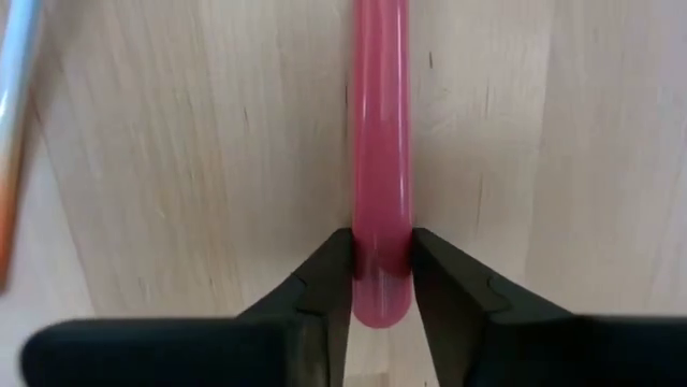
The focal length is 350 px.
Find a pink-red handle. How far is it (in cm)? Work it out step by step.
Pixel: (382, 211)
Opposite edges: (354, 163), (409, 163)
Apparent size = 409 − 354 = 55 px
Real size ≈ 1.4 cm
Distance from the camera = focal length × real size / apparent size = 350 × 1.4 / 55 = 8.9 cm
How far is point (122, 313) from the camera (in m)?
0.103
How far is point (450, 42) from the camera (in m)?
0.085
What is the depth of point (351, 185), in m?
0.091
